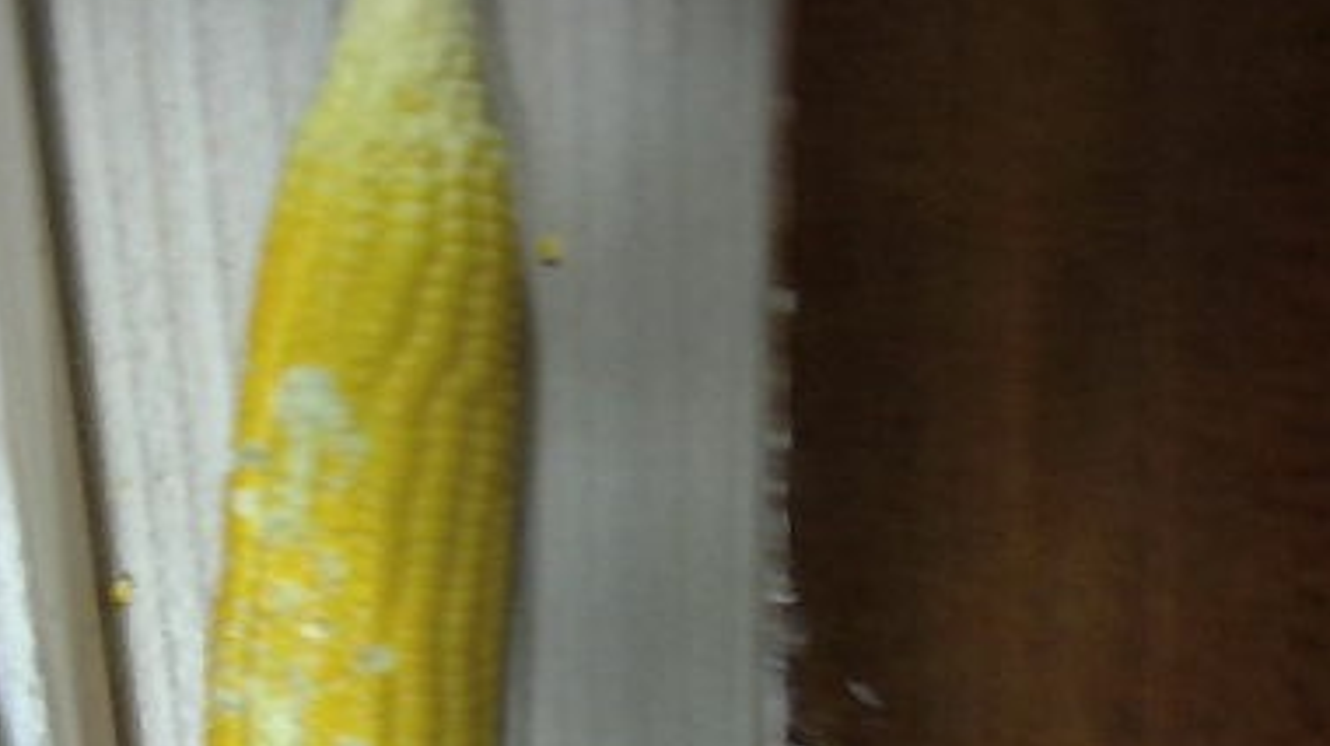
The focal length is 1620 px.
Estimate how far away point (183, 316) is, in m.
0.305
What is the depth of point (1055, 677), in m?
0.222
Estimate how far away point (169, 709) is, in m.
0.323
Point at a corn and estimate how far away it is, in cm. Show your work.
Position in the image: (372, 492)
Endpoints: (235, 465), (514, 487)
Size in the image = sqrt((514 - 235)^2 + (487 - 465)^2) = 280 px
True size ≈ 4.7 cm
Depth = focal length * true size / size in the image = 1620 * 4.7 / 280 = 27.2 cm
